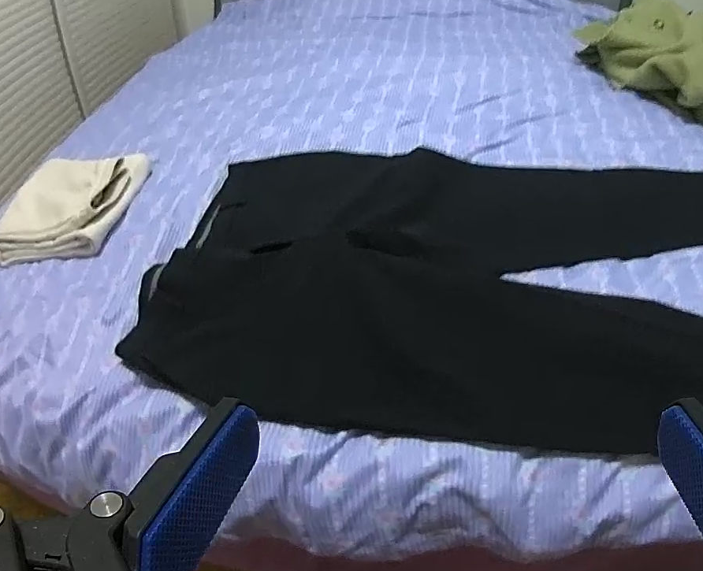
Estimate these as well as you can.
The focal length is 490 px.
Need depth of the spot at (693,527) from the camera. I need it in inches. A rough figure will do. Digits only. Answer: 15
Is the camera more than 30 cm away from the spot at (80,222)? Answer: yep
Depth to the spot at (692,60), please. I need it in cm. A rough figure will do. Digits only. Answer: 77
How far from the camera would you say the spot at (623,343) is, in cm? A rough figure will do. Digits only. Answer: 48
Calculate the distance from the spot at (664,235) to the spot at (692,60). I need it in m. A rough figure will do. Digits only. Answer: 0.53
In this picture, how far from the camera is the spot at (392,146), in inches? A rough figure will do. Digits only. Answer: 32
